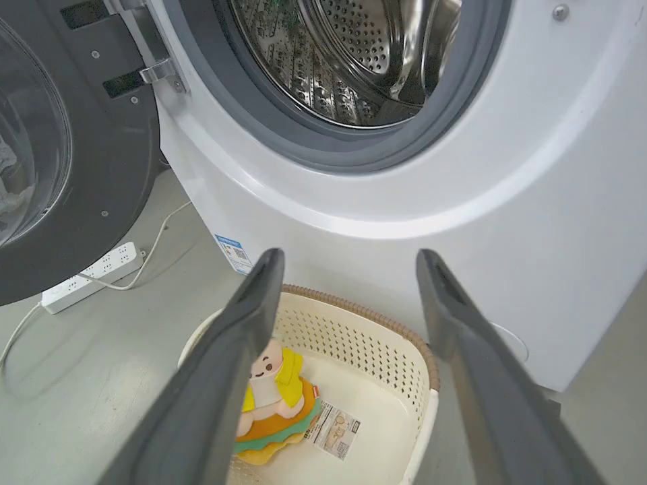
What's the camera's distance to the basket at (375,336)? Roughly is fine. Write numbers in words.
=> seventeen inches
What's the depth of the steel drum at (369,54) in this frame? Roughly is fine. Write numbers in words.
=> twenty-five inches
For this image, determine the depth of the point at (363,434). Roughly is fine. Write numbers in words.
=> eighteen inches
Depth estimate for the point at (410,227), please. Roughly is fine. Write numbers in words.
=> fourteen inches
